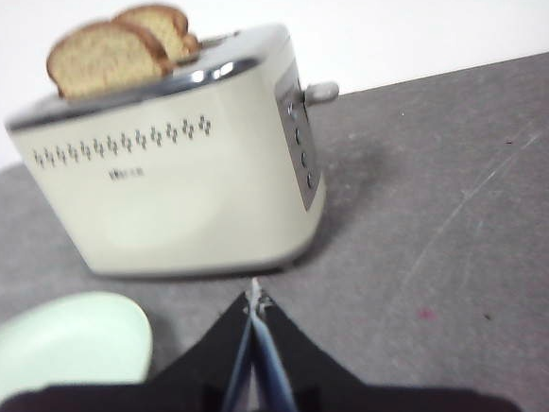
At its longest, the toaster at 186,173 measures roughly 9.6 in.
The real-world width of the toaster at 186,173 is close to 6.7 in.
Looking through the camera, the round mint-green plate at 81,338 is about 14.6 in away.
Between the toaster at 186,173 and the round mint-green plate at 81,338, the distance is 6.9 in.
